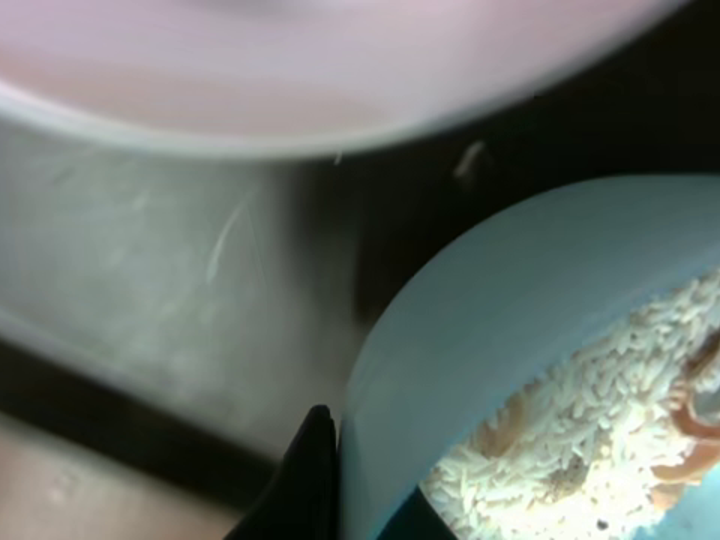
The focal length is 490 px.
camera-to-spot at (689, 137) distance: 0.11 m
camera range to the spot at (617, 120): 0.10 m
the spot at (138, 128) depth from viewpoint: 0.09 m
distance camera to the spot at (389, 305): 0.11 m
